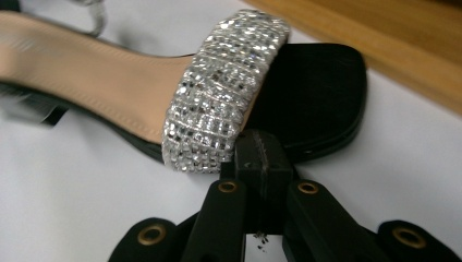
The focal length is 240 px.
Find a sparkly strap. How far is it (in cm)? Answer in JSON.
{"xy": [223, 76], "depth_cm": 11.1}
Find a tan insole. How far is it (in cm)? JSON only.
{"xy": [119, 82], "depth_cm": 14.7}
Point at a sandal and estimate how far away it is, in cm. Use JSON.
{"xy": [67, 71], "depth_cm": 14.8}
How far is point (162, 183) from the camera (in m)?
0.129
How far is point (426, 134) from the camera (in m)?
0.118
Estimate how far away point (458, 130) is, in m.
0.117
